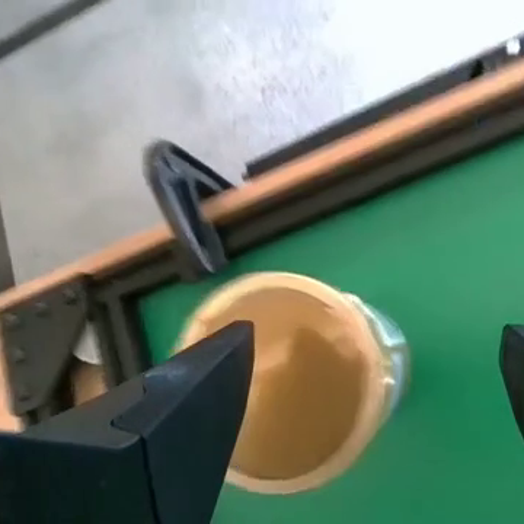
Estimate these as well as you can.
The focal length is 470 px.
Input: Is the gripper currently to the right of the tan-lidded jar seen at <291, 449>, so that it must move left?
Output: Yes
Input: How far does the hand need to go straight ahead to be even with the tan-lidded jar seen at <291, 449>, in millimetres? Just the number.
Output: 6
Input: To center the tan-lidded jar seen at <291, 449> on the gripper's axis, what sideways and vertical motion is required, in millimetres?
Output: left by 21 / down by 34
